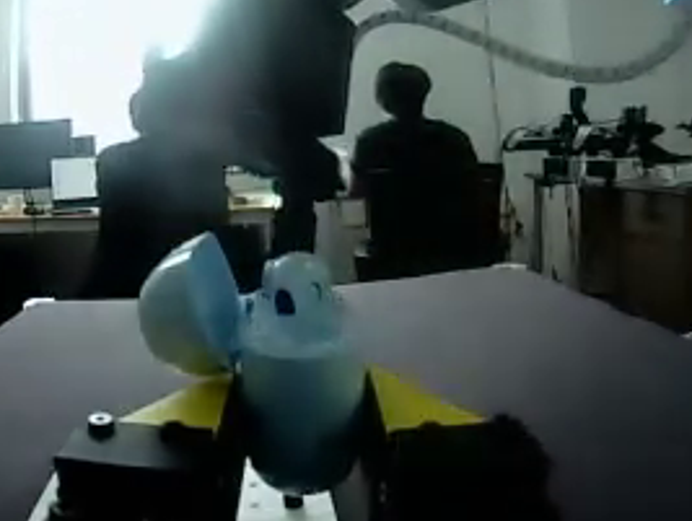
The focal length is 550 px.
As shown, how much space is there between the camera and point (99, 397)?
0.398 meters

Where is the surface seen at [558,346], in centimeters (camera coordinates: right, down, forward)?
(19.2, 8.2, 46.6)

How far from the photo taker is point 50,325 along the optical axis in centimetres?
57.7

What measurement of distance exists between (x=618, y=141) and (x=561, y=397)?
5.919 ft

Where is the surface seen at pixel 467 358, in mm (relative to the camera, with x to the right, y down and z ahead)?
(106, 87, 463)

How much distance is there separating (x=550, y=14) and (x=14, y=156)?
10.001 feet

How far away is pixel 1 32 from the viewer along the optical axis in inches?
92.53

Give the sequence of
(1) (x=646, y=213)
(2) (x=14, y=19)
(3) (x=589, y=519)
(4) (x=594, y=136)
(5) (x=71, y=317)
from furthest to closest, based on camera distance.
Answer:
(2) (x=14, y=19)
(4) (x=594, y=136)
(1) (x=646, y=213)
(5) (x=71, y=317)
(3) (x=589, y=519)

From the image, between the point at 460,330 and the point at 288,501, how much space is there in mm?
308

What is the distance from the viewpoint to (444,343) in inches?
19.75

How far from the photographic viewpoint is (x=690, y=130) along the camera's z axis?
87.57 inches

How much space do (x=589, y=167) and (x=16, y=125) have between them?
8.675 ft

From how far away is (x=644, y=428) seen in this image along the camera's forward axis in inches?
12.02

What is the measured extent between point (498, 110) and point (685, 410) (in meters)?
2.967

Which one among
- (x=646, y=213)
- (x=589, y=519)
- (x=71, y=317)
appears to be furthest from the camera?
(x=646, y=213)

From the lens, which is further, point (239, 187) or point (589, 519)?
point (239, 187)

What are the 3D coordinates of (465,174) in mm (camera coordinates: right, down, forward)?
(377, -261, 1675)

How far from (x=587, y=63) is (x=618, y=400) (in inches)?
113.65

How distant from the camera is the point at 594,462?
0.283 meters

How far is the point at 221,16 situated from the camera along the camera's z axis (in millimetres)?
243

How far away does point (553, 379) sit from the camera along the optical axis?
15.81 inches

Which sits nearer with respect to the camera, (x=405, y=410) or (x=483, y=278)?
(x=405, y=410)

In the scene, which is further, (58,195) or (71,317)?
(58,195)
